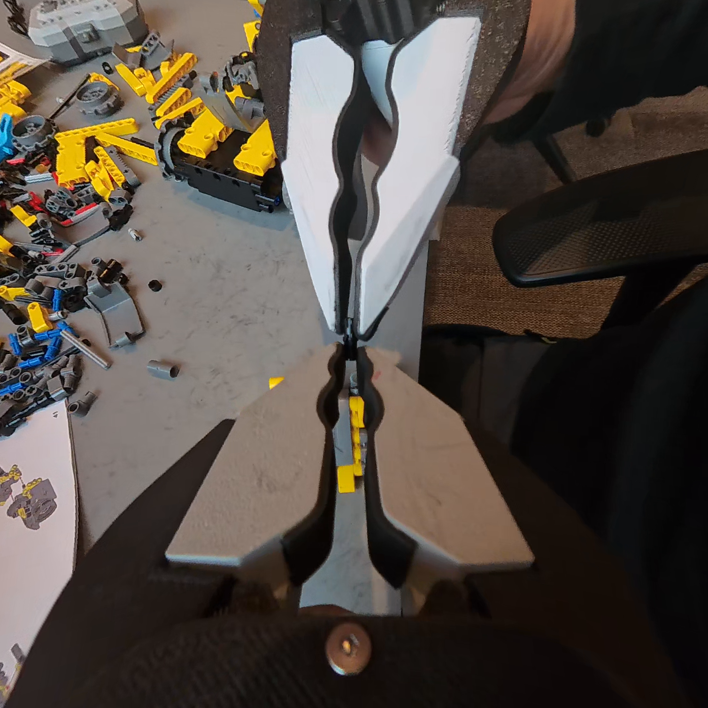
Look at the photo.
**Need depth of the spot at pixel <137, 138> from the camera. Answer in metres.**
0.34 metres

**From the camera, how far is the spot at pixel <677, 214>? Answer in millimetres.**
290 millimetres

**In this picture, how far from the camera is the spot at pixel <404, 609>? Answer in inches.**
6 inches

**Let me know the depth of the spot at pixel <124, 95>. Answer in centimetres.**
38 centimetres

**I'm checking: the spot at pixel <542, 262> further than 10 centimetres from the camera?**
Yep

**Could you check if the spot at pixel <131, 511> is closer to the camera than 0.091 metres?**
Yep

